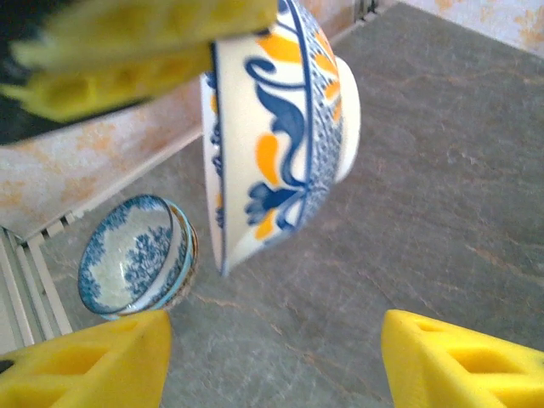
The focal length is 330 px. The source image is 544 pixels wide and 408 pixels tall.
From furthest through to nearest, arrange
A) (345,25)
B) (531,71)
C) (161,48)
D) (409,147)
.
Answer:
(345,25)
(531,71)
(409,147)
(161,48)

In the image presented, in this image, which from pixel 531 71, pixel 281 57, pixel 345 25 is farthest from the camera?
pixel 345 25

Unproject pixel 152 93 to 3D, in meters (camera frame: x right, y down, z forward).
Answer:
(-0.029, -0.025, 0.078)

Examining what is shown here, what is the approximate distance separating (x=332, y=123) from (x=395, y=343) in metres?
0.063

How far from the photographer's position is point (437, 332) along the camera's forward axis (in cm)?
7.6

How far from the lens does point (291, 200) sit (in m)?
0.101

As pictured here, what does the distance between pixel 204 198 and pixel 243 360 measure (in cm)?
20.5

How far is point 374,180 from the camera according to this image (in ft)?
1.343

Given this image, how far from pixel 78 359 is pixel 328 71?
98 millimetres

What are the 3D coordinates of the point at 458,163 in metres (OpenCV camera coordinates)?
(0.224, -0.046, 0.403)

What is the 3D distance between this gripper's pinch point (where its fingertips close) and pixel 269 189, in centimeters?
3.8

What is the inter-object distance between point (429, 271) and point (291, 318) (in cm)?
15.0

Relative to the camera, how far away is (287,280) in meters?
0.361

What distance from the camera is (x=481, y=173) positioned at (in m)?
0.391

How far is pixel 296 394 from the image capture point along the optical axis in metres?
0.304

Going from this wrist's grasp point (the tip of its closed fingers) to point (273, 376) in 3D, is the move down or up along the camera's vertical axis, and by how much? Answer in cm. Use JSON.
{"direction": "down", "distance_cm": 13.2}

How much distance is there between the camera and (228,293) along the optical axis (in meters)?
0.364

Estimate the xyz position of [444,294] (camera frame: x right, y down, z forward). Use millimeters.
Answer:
(168, 93, 329)

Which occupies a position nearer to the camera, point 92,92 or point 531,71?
point 92,92

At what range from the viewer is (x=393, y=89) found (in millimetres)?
483

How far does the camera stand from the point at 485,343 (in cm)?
7.1

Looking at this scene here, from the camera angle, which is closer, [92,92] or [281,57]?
[92,92]

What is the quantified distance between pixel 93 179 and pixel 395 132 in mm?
456

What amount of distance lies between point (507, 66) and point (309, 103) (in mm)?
524

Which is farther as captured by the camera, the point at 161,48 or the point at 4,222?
the point at 4,222

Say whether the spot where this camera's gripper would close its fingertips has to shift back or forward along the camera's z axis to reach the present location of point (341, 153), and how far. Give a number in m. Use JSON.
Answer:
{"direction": "forward", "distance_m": 0.019}

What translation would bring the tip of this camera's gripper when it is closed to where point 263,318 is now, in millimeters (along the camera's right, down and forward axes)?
(-13, 87, 251)
